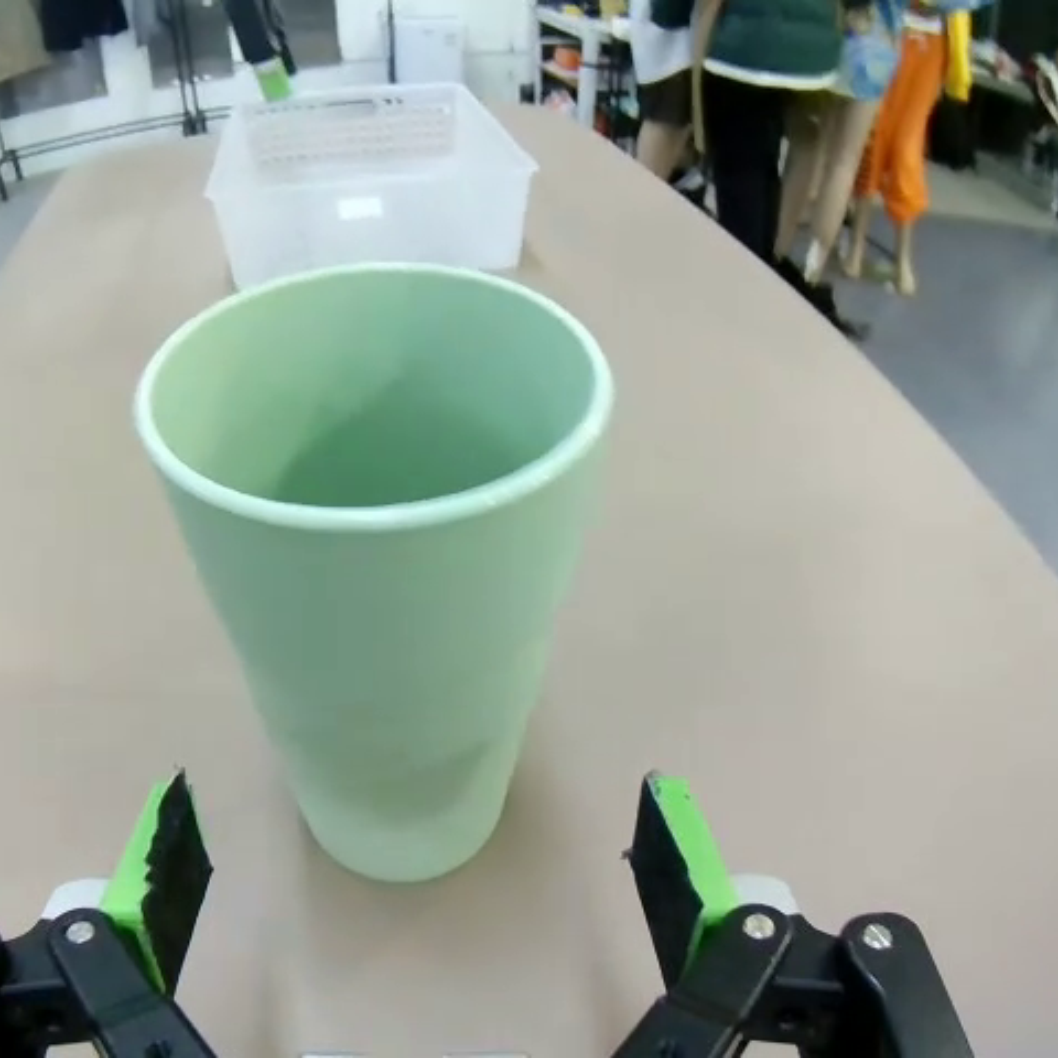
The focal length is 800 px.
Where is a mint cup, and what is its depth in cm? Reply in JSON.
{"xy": [371, 439], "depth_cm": 19.9}
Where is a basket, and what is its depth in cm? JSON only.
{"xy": [283, 203], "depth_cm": 45.7}
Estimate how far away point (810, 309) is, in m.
0.483
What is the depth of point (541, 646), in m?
0.166
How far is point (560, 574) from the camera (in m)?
0.149
